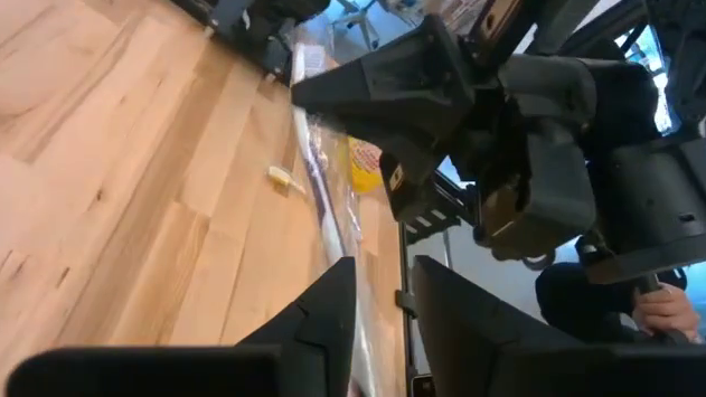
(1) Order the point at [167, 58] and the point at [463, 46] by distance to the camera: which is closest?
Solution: The point at [463, 46].
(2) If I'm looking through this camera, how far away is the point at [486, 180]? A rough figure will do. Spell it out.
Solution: Twenty centimetres.
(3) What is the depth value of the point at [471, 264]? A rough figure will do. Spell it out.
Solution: Two hundred eighty-one centimetres.
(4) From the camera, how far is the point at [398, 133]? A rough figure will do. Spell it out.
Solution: Nineteen centimetres.
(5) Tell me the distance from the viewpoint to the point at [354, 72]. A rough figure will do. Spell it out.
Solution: Seventeen centimetres.
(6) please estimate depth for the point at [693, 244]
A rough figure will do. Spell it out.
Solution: Sixteen centimetres.
